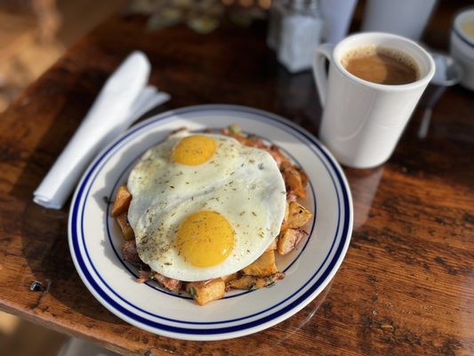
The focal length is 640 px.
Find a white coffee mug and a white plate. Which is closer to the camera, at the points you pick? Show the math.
White coffee mug: at (366, 101), depth ≈ 55.4 cm
White plate: at (237, 305), depth ≈ 49.4 cm
Depths: 49.4 < 55.4
Answer: white plate
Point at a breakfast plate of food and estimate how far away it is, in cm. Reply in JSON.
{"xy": [210, 222], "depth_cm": 51.0}
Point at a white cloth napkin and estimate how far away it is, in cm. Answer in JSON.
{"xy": [100, 127], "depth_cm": 63.6}
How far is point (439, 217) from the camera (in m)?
0.579
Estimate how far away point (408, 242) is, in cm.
56.0
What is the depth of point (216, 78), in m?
0.720
